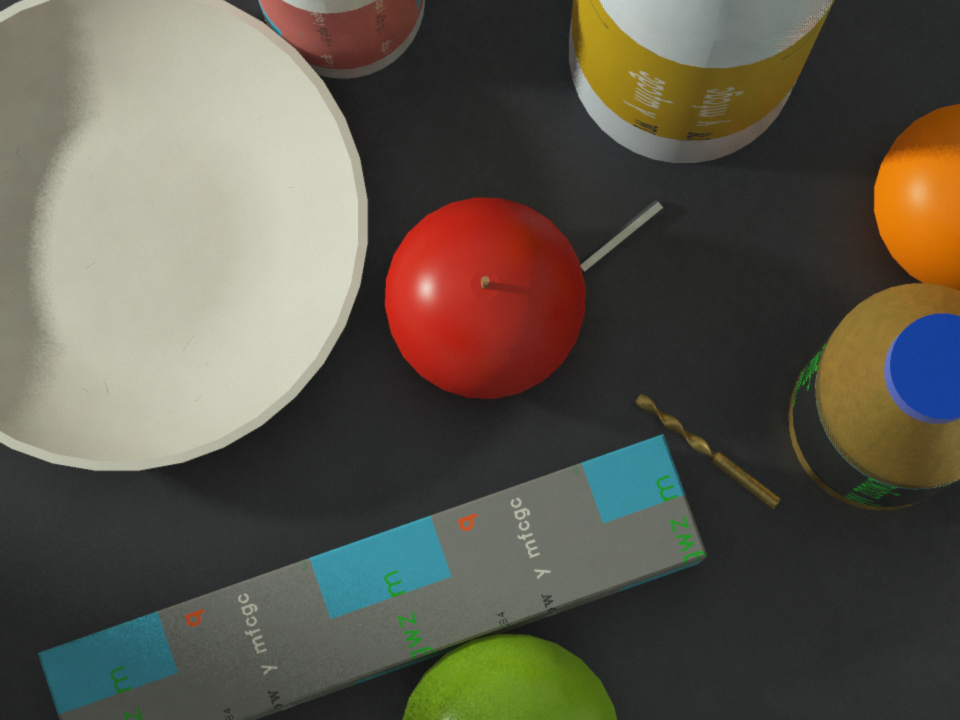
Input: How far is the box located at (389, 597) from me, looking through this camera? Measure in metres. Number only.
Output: 1.001
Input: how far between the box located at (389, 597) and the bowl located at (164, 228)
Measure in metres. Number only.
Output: 0.149
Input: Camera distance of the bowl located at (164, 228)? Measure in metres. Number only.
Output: 1.056
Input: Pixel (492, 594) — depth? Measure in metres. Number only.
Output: 1.001
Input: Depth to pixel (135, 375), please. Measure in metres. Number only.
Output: 1.049
